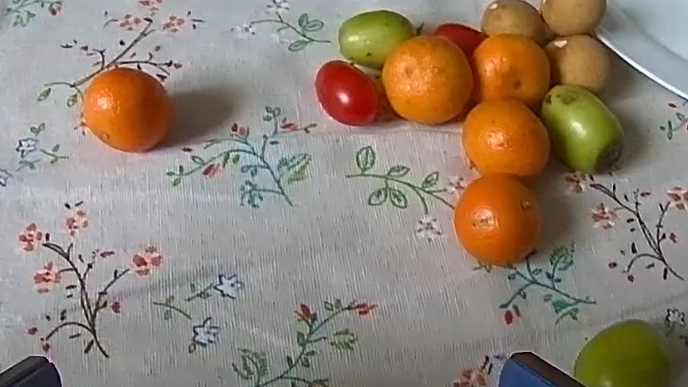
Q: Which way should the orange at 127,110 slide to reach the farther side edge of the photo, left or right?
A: right
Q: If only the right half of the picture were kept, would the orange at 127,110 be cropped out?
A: yes
